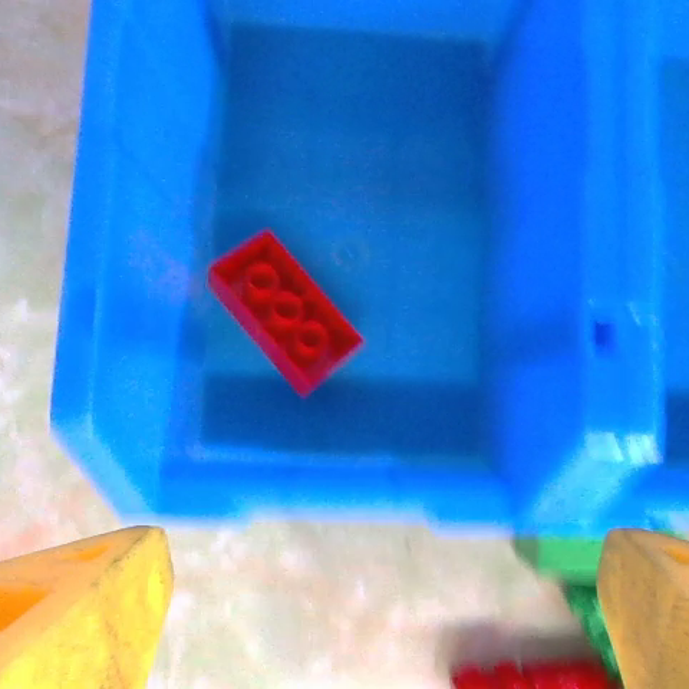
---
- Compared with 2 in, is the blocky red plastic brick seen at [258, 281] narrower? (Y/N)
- Y
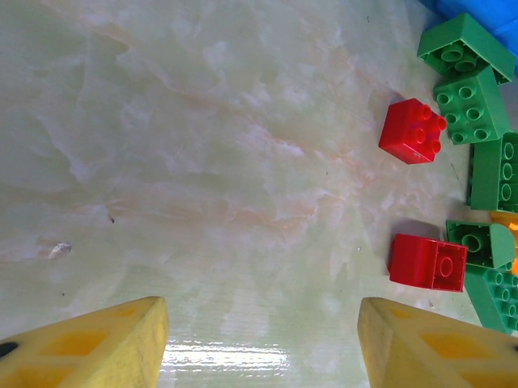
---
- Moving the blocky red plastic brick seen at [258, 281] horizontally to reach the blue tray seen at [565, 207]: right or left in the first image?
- Right
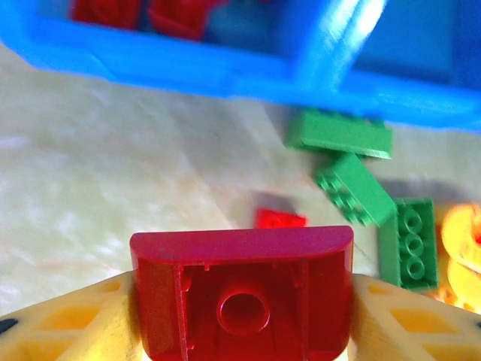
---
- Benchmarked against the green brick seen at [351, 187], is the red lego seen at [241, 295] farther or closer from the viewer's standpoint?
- Closer
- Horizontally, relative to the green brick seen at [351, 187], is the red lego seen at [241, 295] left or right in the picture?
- Left
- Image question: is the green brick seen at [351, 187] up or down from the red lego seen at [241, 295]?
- Up
